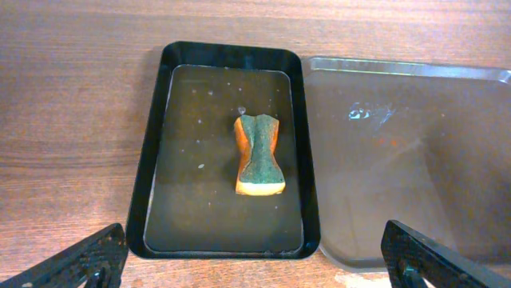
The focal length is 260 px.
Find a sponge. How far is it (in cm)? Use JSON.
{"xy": [259, 181], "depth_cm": 28.4}
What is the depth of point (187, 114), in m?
0.343
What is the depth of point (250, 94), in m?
0.370
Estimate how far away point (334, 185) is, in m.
0.325
